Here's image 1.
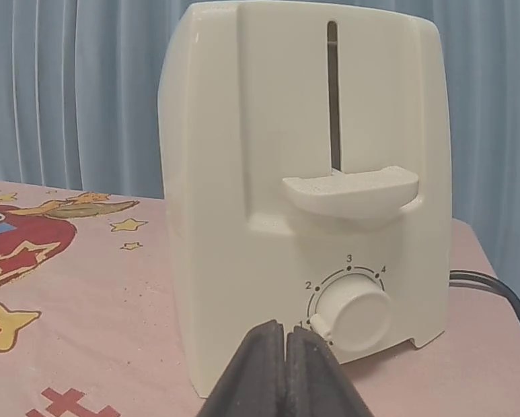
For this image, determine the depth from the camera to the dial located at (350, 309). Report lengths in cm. ~13.2 centimetres
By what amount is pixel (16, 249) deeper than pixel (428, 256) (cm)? ~16.0 centimetres
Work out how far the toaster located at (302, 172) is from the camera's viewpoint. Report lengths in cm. ~12.7 centimetres
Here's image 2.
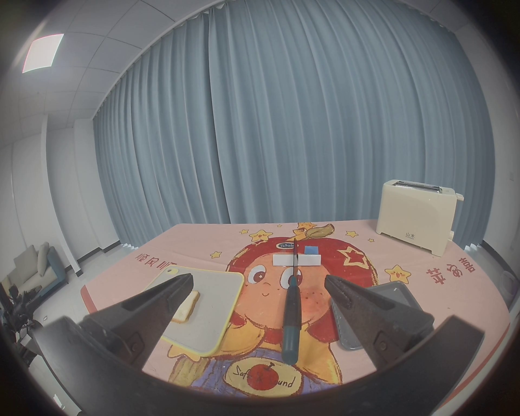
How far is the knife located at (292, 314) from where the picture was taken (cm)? ~15.4 centimetres
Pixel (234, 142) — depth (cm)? ~100.8 centimetres
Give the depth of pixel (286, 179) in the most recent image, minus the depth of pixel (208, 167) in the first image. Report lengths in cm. 86.0 centimetres
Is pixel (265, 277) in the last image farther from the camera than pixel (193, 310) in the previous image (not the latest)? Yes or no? yes
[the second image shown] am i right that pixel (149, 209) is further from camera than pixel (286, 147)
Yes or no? yes
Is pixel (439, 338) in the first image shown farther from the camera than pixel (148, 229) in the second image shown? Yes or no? no
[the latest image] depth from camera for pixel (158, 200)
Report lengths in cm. ~143.0 centimetres
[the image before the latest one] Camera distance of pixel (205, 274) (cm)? ~13.2 centimetres
